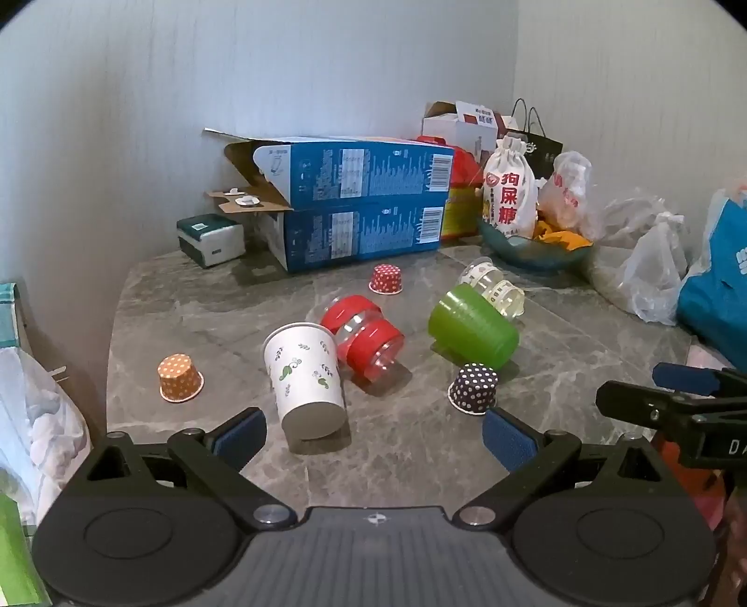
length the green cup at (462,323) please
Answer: I'd say 9.5 cm.
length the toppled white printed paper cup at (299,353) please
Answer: I'd say 9.8 cm.
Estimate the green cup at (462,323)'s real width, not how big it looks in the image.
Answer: Best guess: 6.3 cm.
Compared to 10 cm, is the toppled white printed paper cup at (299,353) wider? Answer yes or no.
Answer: no
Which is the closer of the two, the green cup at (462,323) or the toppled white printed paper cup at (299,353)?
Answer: The toppled white printed paper cup is nearer.
